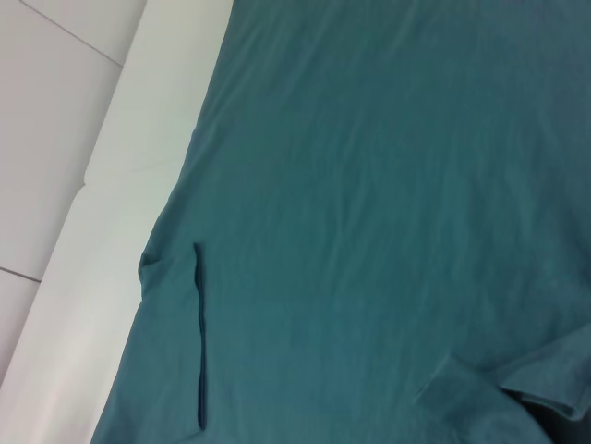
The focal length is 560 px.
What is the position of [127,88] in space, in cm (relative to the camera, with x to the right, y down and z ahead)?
(-27.8, -21.8, 90.2)

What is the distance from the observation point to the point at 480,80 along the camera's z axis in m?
0.397

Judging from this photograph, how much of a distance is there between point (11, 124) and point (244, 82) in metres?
0.418

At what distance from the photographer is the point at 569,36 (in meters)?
0.360

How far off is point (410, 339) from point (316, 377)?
0.080m

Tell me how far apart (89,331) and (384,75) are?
452 mm

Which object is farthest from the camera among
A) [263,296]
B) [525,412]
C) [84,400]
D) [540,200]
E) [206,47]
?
[206,47]

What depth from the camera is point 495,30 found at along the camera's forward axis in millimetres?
406

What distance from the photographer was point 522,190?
0.340 metres

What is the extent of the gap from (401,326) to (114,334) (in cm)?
37.8

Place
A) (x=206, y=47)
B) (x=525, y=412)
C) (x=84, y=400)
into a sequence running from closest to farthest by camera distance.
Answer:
(x=525, y=412), (x=84, y=400), (x=206, y=47)

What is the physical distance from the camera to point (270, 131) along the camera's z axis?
56.2 centimetres

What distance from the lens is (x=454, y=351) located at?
1.080 ft

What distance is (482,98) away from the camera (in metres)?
0.389

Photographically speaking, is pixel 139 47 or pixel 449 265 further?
pixel 139 47

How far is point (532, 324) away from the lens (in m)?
0.303

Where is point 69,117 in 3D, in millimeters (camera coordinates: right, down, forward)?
(-370, -171, 900)

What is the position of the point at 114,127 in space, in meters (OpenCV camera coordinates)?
(-0.289, -0.151, 0.874)

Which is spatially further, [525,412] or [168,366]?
[168,366]

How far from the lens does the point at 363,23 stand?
0.523 meters

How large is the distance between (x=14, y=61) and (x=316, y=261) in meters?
0.662

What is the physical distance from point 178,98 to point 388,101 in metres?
0.382

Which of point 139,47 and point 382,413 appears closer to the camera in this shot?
point 382,413
